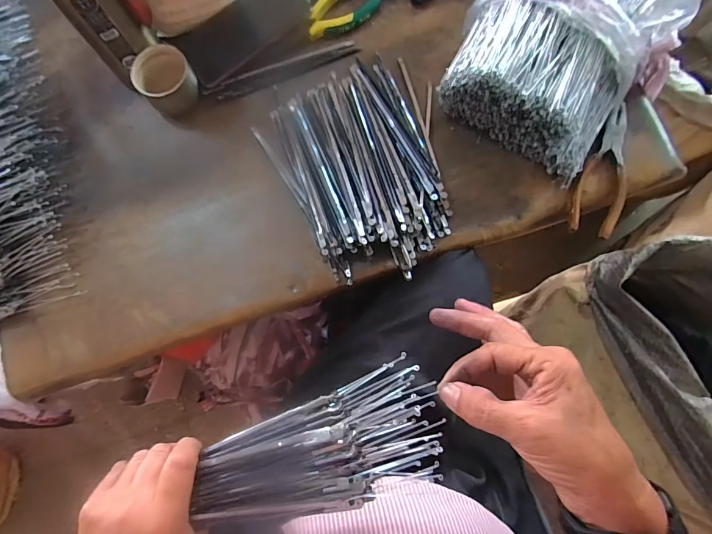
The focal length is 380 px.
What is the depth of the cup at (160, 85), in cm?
44.4
